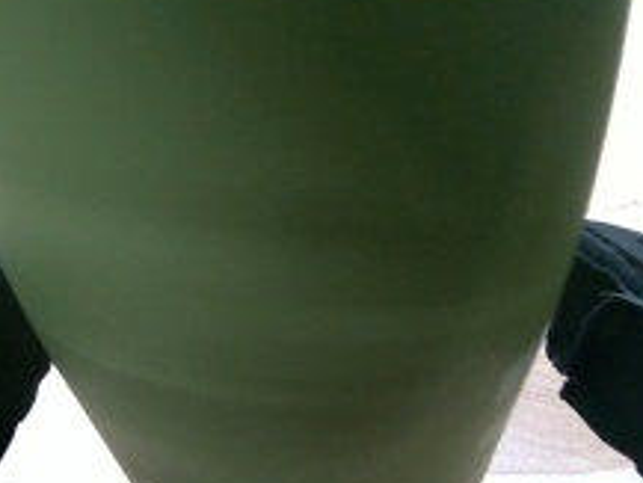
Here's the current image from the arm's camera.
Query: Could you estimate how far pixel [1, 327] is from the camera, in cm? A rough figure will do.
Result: ~8 centimetres
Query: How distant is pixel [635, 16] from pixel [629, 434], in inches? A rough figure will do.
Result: ~13 inches
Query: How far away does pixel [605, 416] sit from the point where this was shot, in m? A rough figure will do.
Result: ~0.09 metres
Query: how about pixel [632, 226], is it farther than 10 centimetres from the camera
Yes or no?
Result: yes
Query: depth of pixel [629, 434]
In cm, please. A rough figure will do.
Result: ~8 centimetres
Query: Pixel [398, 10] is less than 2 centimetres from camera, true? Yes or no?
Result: no
